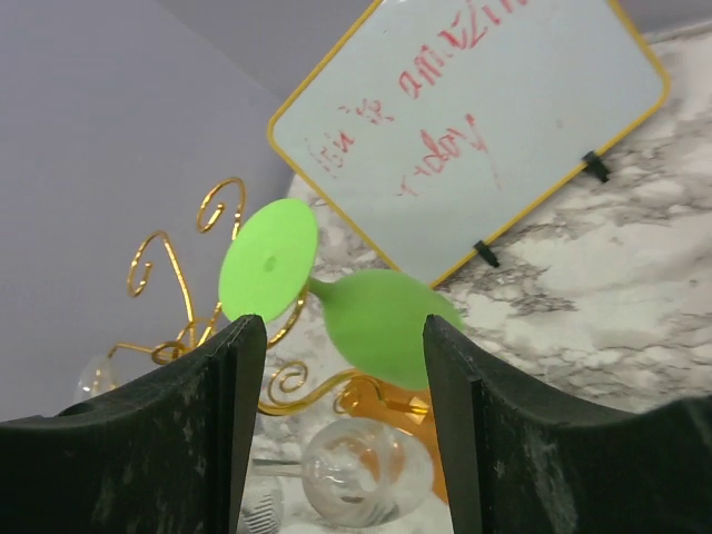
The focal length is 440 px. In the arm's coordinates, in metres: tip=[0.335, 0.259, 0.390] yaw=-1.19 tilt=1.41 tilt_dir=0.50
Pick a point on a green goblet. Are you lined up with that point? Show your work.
Green goblet: pixel (376, 308)
Spot straight below the gripper: (588, 438)
Error right in the picture ≈ -0.054 m
Error up in the picture ≈ 0.057 m
Picture right, in the arm's axes = (cos(yaw), sin(yaw)) = (cos(-1.19), sin(-1.19)) = (0.372, -0.928)
Picture up, in the arm's axes = (-sin(yaw), cos(yaw)) = (0.928, 0.372)
Move = error right × picture right + error up × picture up = -0.054 × (0.372, -0.928) + 0.057 × (0.928, 0.372) = (0.033, 0.071) m
Goal = tip + move = (0.335, 0.259) + (0.033, 0.071) = (0.368, 0.330) m
Length of the move = √(0.033² + 0.071²) = 0.078 m
Lined up (within 0.02 m)? 0.078 ≥ 0.02, so no
